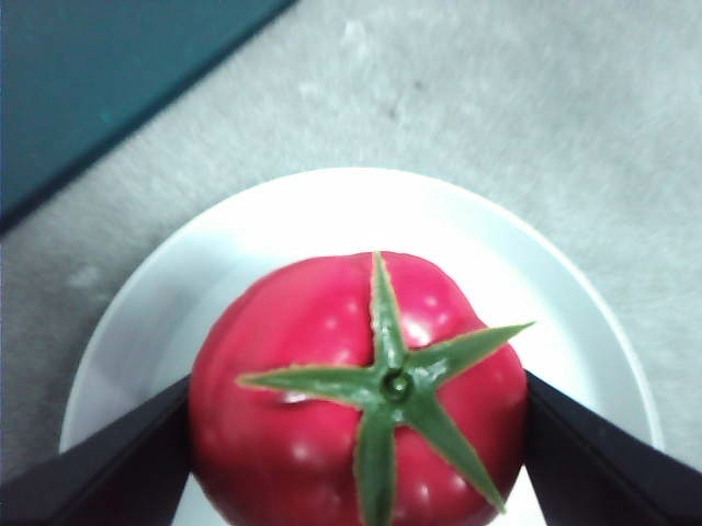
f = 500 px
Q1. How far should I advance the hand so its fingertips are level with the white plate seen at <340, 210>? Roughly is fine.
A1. ~3 in

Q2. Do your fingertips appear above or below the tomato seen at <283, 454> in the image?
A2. Above

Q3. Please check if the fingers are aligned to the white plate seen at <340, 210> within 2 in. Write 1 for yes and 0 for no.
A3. 1

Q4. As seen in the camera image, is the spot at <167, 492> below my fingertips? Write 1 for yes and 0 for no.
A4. 1

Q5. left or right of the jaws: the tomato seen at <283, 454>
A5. Left

